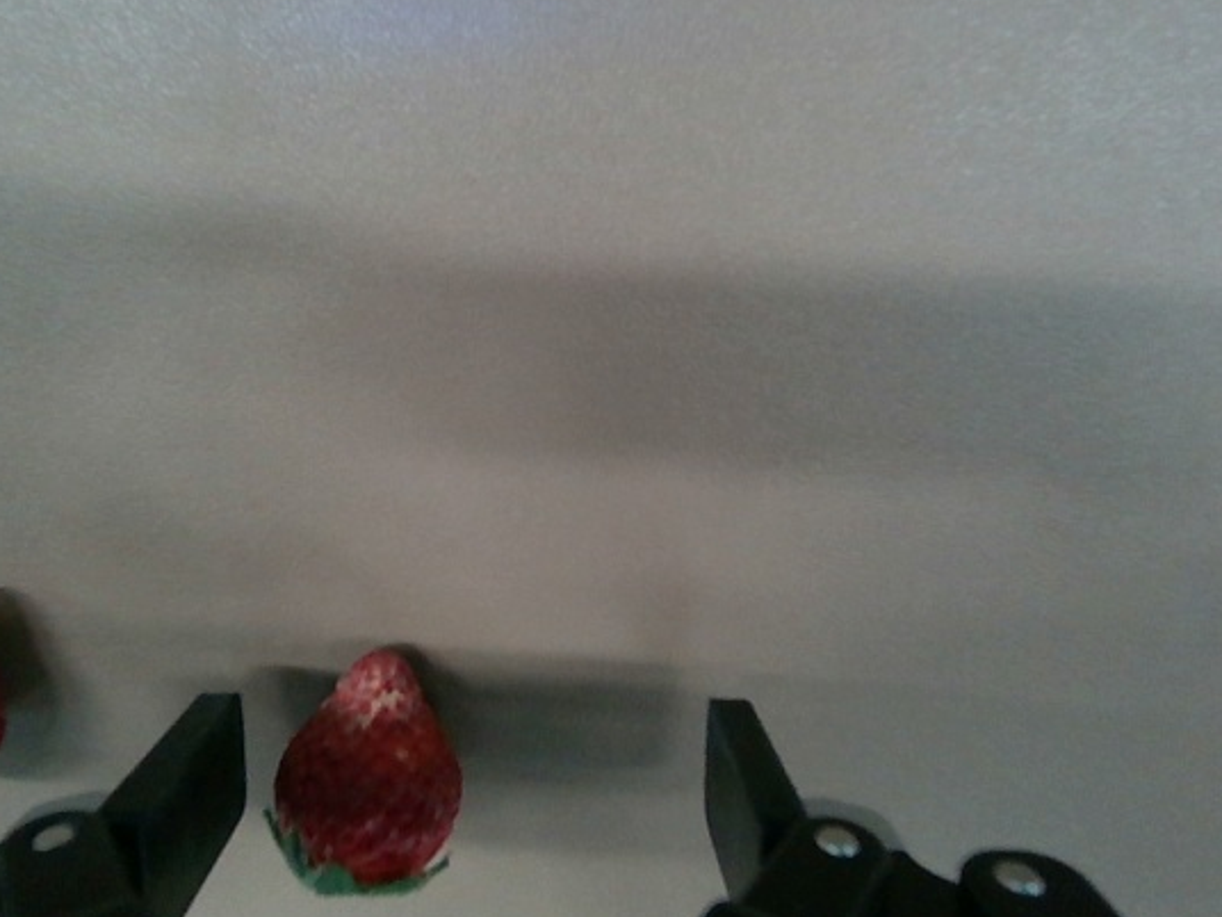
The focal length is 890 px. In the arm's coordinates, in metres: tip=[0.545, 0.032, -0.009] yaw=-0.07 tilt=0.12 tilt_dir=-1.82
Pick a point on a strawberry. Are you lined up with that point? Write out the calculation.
Strawberry: at (370, 778)
Going straight down, the gripper lands at: (483, 726)
Gap right in the image ~ -0.016 m
Gap up in the image ~ 0.006 m, after correcting for the viewing angle (in raw pixels, the point is below the landing spot)
Image right, in the arm's axes = (cos(yaw), sin(yaw)) = (cos(-0.07), sin(-0.07)) = (0.998, -0.070)
Image up, in the arm's axes = (-sin(yaw), cos(yaw)) = (0.070, 0.998)
Move = gap right * image right + gap up * image up = -0.016 * (0.998, -0.070) + 0.006 * (0.070, 0.998) = (-0.016, 0.007) m
Target = tip + move = (0.545, 0.032) + (-0.016, 0.007) = (0.529, 0.039) m
Distance to move = sqrt((-0.016)**2 + 0.007**2) = 0.017 m
Lined up (within 0.02 m)? 0.017 < 0.02, so yes
